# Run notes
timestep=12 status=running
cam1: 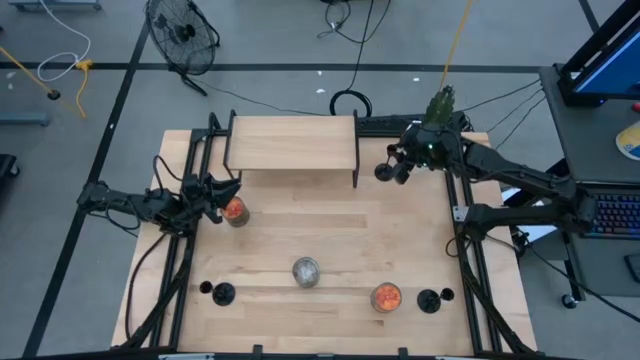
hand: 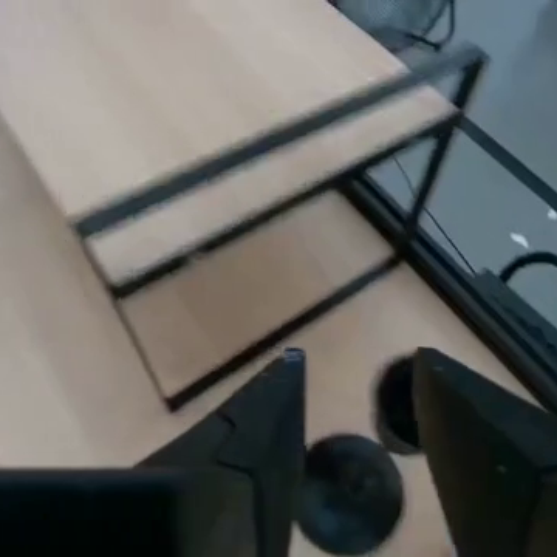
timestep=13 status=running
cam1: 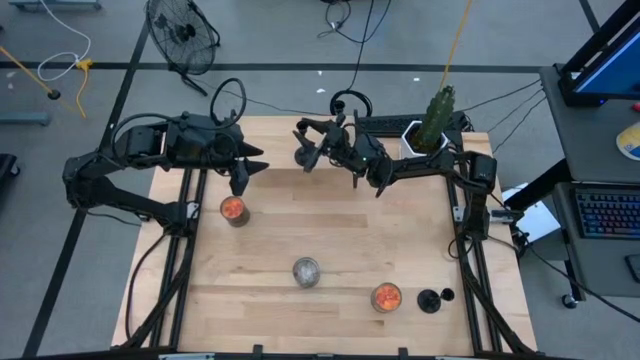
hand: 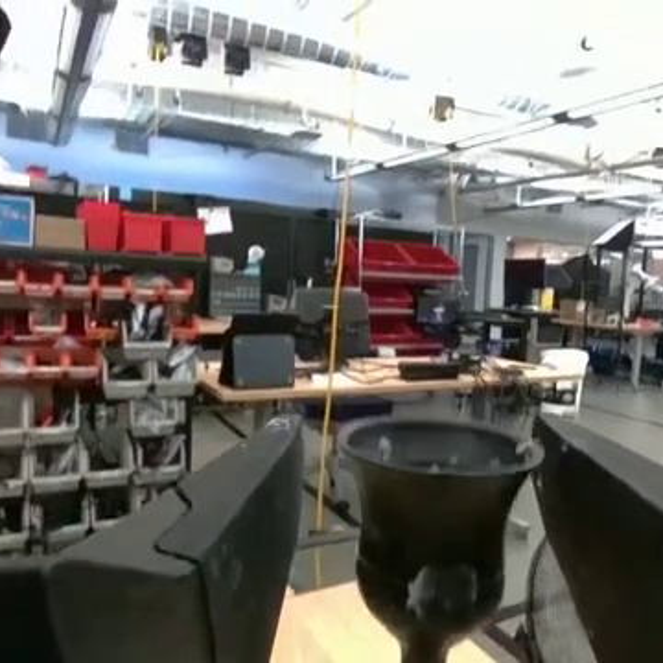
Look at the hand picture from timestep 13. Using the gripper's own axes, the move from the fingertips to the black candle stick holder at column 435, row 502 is 0 cm right, 1 cm down and 1 cm back.
